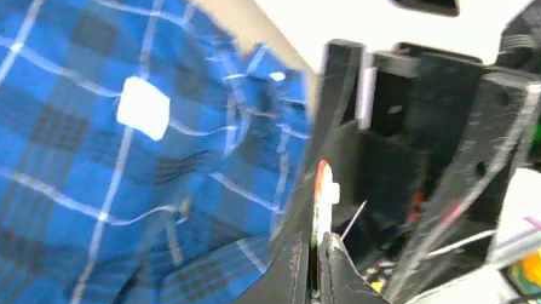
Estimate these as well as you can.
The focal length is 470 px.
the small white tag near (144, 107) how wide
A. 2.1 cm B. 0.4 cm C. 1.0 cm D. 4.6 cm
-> D.
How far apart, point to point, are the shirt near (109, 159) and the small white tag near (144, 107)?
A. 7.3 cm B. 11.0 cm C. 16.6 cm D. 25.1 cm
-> A.
